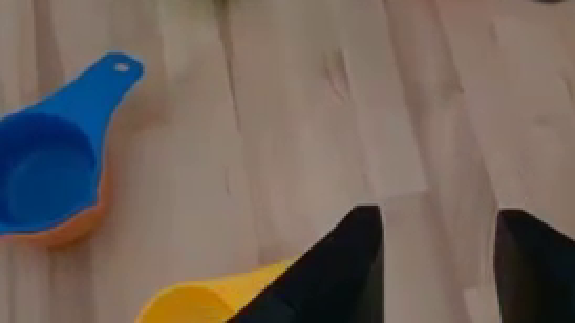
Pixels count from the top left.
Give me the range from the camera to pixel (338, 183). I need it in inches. 20.2 in.
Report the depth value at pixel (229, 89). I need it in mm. 537 mm.
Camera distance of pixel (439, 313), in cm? 48.2 cm.
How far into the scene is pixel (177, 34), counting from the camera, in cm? 55.3 cm.
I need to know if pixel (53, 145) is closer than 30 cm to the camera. No.
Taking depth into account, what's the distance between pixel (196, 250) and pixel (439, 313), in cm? 17.8 cm.
